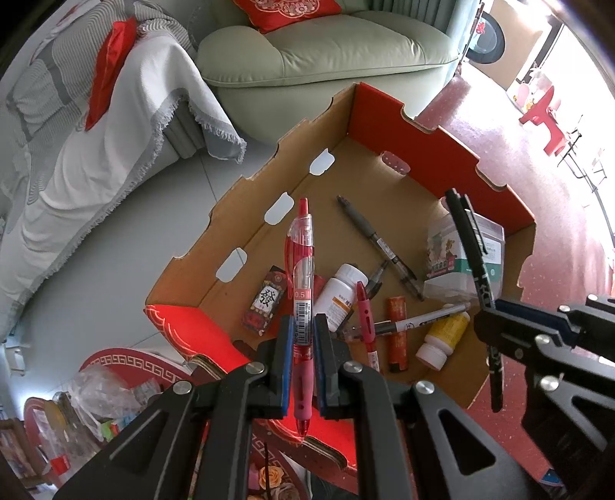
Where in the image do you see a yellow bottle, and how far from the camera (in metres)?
(446,339), 0.179 metres

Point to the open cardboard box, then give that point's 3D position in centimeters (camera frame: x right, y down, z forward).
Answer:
(246, 239), at (-5.5, -2.3, 22.7)

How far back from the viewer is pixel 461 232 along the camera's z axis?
0.348 ft

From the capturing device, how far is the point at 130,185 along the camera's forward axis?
24.60 inches

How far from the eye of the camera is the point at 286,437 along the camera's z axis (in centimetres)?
11.9

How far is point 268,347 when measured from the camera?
0.095 m

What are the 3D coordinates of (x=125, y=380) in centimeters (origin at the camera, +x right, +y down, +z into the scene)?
(-41.0, 27.3, 37.9)

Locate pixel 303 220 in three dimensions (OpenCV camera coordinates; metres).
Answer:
(0.000, -0.021, 0.120)

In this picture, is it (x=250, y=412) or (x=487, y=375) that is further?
(x=487, y=375)

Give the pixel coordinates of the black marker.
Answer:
[466, 239]

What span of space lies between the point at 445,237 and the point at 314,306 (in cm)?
13.2

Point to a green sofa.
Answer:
(327, 50)

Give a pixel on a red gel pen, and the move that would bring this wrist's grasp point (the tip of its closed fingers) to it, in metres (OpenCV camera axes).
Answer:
(303, 265), offset (0.001, -0.033, -0.012)

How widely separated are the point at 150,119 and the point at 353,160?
1.780 ft

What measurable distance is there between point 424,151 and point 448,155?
2.8cm

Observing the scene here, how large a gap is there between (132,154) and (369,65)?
2.552ft

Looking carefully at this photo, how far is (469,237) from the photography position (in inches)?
4.03

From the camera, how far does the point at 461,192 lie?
20.7 centimetres

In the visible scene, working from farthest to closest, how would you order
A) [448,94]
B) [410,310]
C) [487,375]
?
1. [448,94]
2. [410,310]
3. [487,375]

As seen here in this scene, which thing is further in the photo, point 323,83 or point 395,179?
point 323,83

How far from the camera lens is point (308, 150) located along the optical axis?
0.210 meters

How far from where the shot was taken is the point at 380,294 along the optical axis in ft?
0.724

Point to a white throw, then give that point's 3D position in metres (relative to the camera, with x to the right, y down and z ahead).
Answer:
(115, 146), at (-0.555, -0.342, 0.469)
